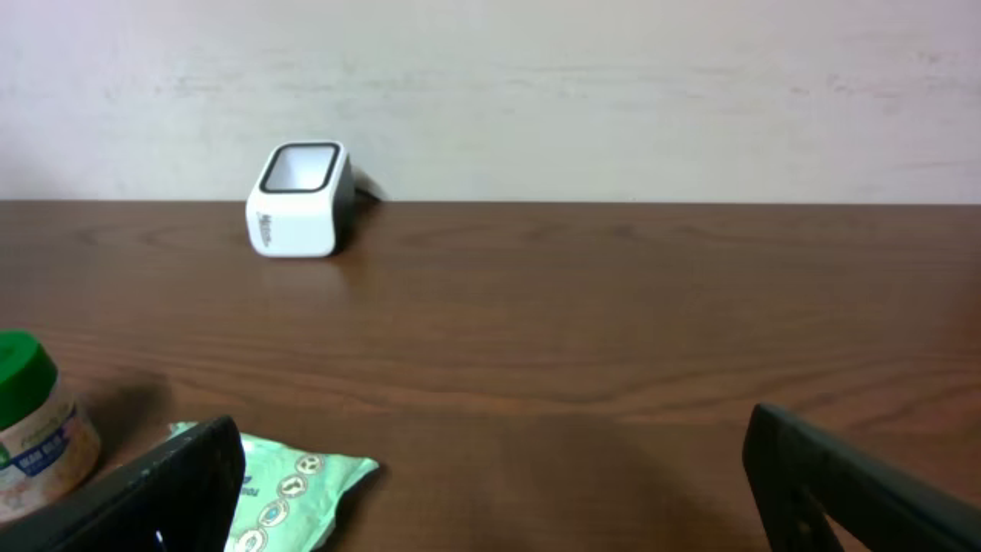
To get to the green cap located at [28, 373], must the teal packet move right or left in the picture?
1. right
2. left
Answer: 2
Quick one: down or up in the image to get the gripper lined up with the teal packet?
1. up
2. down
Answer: 2
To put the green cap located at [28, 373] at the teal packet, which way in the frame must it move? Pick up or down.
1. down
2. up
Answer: 1
